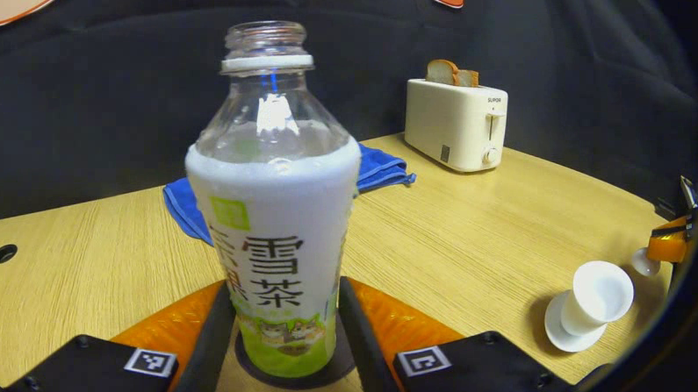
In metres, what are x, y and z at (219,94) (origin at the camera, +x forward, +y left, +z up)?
(0.359, 0.187, 0.172)

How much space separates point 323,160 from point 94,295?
269 mm

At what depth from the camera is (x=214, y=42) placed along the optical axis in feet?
1.002

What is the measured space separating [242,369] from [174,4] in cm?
46.6

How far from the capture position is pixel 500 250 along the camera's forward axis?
26.9 centimetres

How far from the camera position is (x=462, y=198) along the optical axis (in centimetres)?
37.4

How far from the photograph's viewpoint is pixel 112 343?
0.060 m

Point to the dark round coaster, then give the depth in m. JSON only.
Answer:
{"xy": [337, 364], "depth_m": 0.158}

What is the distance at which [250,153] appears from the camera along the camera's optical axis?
7.5 centimetres

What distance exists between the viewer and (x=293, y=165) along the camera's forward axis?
0.247ft

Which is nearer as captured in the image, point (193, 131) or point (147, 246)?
point (147, 246)

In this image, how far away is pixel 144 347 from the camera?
72mm

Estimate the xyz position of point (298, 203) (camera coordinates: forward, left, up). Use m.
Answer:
(0.079, 0.014, -0.003)

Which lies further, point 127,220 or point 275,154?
point 127,220

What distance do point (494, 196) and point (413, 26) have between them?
440mm

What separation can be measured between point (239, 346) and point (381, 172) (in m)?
0.320

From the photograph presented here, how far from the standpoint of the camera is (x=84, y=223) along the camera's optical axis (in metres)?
0.259

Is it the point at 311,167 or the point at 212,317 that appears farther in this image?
the point at 212,317
